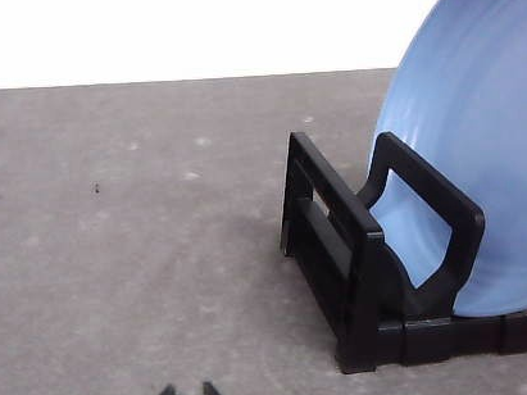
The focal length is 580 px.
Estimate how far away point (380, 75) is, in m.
0.693
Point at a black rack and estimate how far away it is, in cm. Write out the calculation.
Location: (386, 321)
Edges: (417, 154), (442, 359)
Size in pixels = sqrt((442 - 417)^2 + (359 - 154)^2) = 207 px
True size ≈ 10.6 cm
Depth = focal length * true size / size in pixels = 580 * 10.6 / 207 = 29.7 cm
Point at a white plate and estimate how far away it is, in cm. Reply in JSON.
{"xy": [484, 96], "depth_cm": 32.8}
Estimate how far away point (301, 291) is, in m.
0.345
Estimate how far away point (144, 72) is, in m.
0.696
